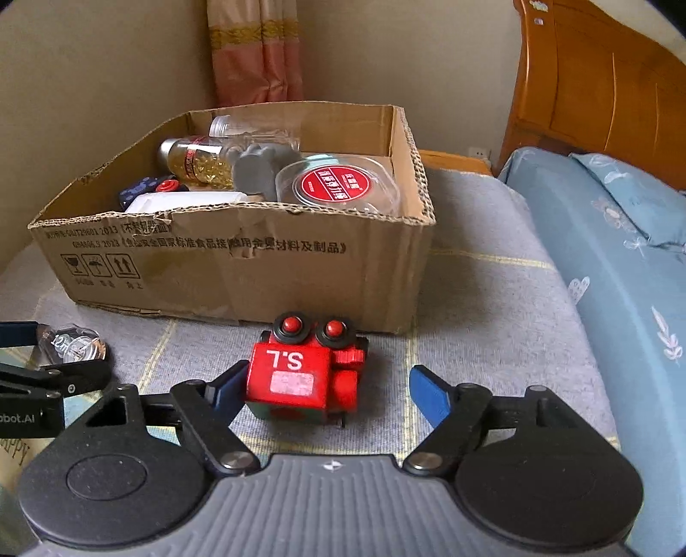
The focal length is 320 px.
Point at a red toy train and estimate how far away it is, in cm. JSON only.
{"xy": [305, 366], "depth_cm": 12.2}
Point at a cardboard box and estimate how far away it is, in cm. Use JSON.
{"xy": [251, 262], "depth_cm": 14.3}
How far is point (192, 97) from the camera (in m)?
0.65
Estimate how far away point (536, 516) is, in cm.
3.5
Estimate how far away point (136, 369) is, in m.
0.16
